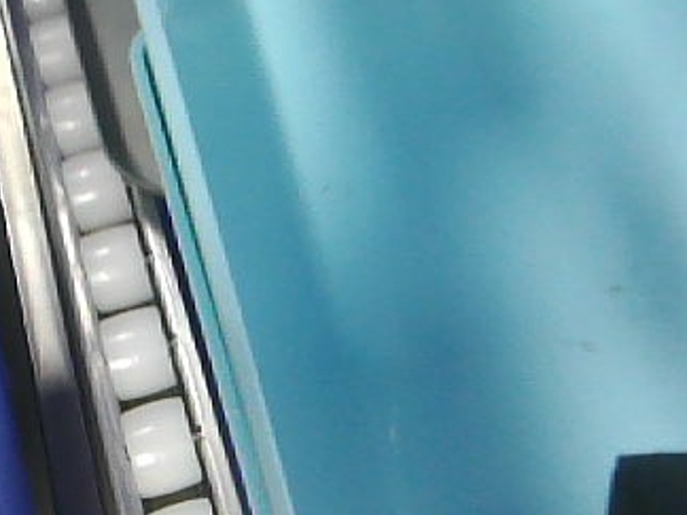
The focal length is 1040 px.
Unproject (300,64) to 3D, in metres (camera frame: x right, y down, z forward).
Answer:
(-0.014, -0.060, 0.324)

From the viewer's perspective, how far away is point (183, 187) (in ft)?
0.672

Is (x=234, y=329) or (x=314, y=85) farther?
(x=314, y=85)

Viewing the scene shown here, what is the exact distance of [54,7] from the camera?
1.405ft

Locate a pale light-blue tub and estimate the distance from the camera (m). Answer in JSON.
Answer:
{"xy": [543, 181], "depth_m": 0.311}

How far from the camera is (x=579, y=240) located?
1.009 ft

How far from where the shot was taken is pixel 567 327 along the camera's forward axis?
11.82 inches

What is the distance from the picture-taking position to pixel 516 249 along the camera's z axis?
1.004 feet

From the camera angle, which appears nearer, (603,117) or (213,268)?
(213,268)

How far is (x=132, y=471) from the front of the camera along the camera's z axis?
338 millimetres

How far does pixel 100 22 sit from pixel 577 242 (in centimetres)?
18.3

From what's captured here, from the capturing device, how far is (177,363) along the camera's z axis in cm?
34.6

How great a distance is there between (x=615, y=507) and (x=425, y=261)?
0.192 m

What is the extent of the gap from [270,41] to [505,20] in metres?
0.072

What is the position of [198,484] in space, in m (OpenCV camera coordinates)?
(-0.046, 0.072, 0.332)

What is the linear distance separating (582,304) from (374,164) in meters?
0.071

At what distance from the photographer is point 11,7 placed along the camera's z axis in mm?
440
